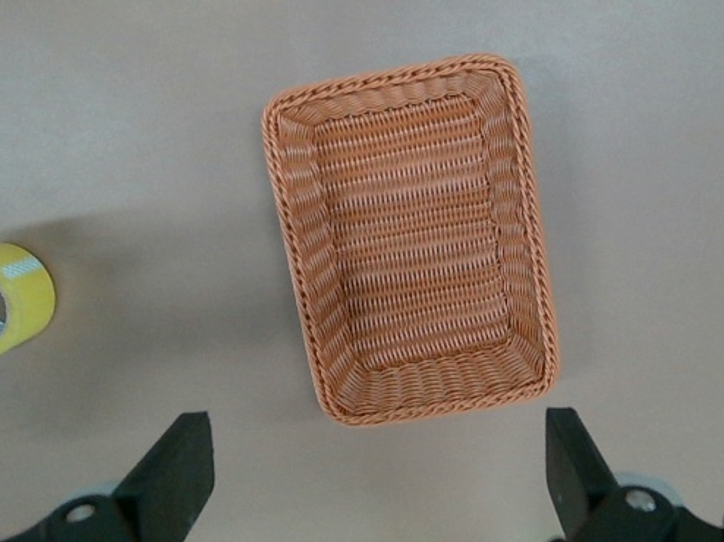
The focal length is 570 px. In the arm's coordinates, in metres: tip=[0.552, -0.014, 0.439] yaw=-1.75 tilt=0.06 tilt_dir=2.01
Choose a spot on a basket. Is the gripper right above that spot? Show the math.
Basket: at (405, 188)
Where the gripper would land: (421, 208)
Error right in the picture ≈ -0.016 m
Error up in the picture ≈ 0.021 m
Picture right, in the arm's axes = (cos(yaw), sin(yaw)) = (cos(-1.75), sin(-1.75)) = (-0.178, -0.984)
Picture up, in the arm's axes = (-sin(yaw), cos(yaw)) = (0.984, -0.178)
Move = error right * picture right + error up * picture up = -0.016 * (-0.178, -0.984) + 0.021 * (0.984, -0.178) = (0.024, 0.012) m
New position = tip + move = (0.552, -0.014) + (0.024, 0.012) = (0.576, -0.002) m
Distance to move = sqrt(0.024^2 + 0.012^2) = 0.027 m
Lined up (within 0.02 m)? 0.027 >= 0.02, so no
